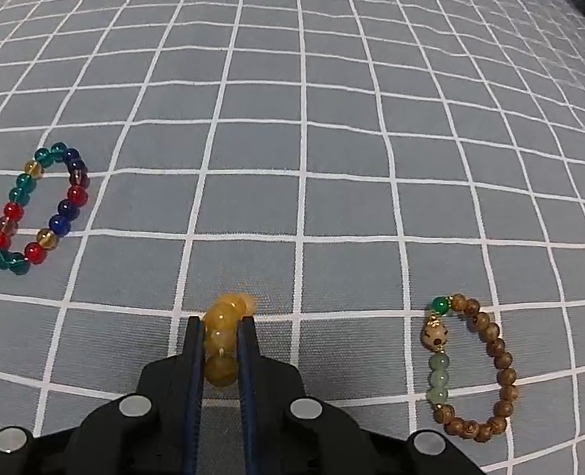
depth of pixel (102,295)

About 15.6cm from the camera.

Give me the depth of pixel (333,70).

Close to 25.5cm.

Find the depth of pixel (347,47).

That's 27.4cm.

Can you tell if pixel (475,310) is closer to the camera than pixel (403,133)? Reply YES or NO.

YES

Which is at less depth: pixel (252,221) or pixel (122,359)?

Pixel (122,359), I think.

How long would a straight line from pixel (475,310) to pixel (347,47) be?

roughly 20.8cm

